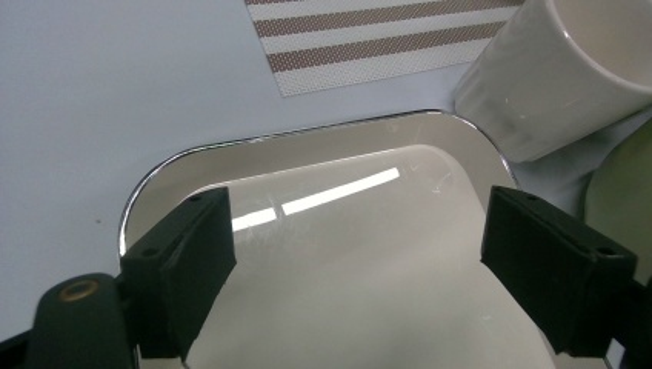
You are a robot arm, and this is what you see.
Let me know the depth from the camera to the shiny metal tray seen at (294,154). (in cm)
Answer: That's 13.8 centimeters.
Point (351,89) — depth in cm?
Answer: Estimated at 17.3 centimeters.
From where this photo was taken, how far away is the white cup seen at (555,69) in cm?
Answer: Approximately 12.2 centimeters.
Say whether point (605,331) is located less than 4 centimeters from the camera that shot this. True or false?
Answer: false
